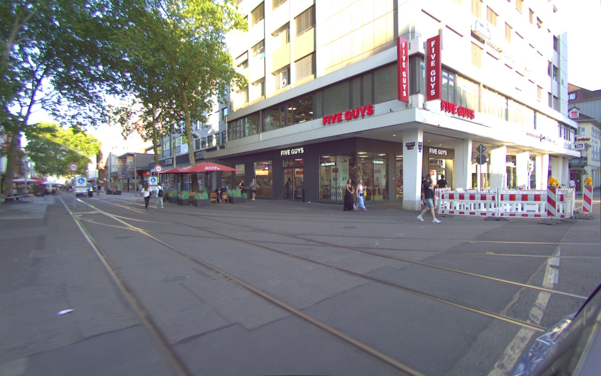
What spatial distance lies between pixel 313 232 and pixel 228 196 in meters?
14.7

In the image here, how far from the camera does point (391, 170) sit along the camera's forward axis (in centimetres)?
2033

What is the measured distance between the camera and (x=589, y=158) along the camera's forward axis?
151ft

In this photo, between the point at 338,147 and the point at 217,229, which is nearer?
the point at 217,229

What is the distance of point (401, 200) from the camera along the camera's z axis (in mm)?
20965

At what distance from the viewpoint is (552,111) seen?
92.9 ft

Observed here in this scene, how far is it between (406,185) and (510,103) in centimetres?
1279

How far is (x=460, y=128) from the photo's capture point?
16.9 meters

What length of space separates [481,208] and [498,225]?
20.3 feet

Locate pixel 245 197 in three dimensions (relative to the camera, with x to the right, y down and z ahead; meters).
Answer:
(-4.49, 1.13, 27.45)

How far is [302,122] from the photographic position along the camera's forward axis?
69.4 feet

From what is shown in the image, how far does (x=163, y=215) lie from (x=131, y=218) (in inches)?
57.2

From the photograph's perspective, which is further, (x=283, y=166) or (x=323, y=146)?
(x=283, y=166)

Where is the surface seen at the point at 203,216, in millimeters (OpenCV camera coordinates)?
(-4290, 1424, 14409)

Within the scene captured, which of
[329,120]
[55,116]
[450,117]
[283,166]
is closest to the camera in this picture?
[450,117]

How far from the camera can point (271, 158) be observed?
25.4m

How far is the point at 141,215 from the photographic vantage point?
15.6 meters

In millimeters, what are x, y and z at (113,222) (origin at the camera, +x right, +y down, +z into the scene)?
(-7567, 1502, 12869)

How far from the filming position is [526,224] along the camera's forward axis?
33.3 ft

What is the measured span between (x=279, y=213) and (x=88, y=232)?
25.4 feet

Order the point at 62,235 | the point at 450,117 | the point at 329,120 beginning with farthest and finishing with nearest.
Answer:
the point at 329,120 > the point at 450,117 > the point at 62,235

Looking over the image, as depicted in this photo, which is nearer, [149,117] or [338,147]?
[338,147]

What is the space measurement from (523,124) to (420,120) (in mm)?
14642
